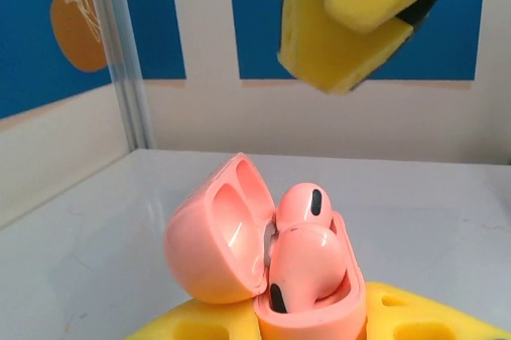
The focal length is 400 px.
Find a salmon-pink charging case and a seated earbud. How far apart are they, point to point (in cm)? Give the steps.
Salmon-pink charging case: at (215, 235), depth ≈ 6.5 cm
Seated earbud: at (308, 255), depth ≈ 7.3 cm
Offset across the image ≈ 1.6 cm
Depth offset = 7.3 - 6.5 = 0.8 cm
Distance = √(offset across the image² + depth offset²) = √(1.6² + 0.8²) = 1.8 cm
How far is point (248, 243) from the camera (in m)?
0.08
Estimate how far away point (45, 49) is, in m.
0.62
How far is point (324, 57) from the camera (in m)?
0.14
